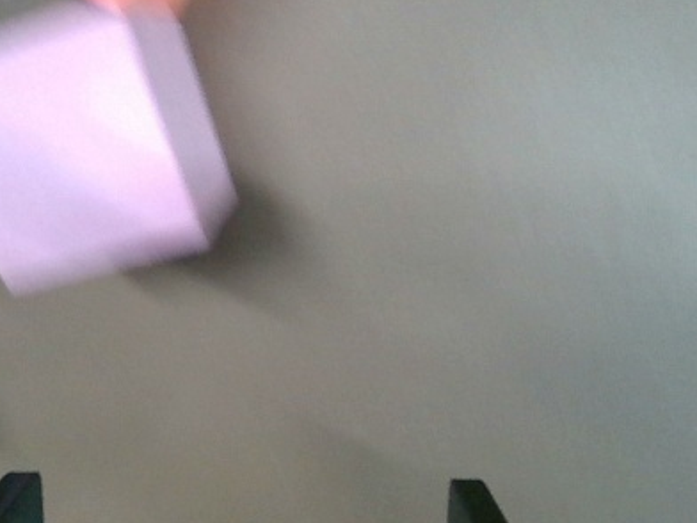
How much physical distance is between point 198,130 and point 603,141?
13.2 centimetres

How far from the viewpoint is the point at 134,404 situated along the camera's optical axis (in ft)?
0.864

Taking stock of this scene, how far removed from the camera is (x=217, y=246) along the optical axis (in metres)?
0.243

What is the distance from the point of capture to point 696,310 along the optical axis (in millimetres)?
252

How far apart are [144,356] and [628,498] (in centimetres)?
19.5

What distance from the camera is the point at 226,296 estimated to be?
249mm

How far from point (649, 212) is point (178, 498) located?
0.208 metres

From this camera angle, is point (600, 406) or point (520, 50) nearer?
point (520, 50)

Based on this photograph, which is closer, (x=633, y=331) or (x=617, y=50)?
(x=617, y=50)

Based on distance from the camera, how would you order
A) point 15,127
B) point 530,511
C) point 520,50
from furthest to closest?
point 530,511 > point 520,50 > point 15,127

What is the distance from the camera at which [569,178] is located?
237mm

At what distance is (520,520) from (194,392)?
13.8 cm

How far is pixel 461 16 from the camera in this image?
0.722 ft

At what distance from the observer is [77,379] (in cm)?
26.0

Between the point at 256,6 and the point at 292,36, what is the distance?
1.5 cm

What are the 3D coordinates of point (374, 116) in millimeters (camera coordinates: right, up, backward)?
(8, 48, -229)

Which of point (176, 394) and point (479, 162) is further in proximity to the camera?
point (176, 394)

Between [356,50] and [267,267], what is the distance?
80 millimetres

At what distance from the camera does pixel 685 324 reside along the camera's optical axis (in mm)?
254

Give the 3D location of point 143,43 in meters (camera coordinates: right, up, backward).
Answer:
(-0.054, 0.057, -0.175)

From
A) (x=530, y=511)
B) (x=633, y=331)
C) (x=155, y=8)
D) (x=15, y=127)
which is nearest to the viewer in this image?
(x=15, y=127)

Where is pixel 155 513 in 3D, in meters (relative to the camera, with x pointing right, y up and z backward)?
(-0.080, -0.104, -0.280)

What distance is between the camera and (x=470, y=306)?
25.1 centimetres
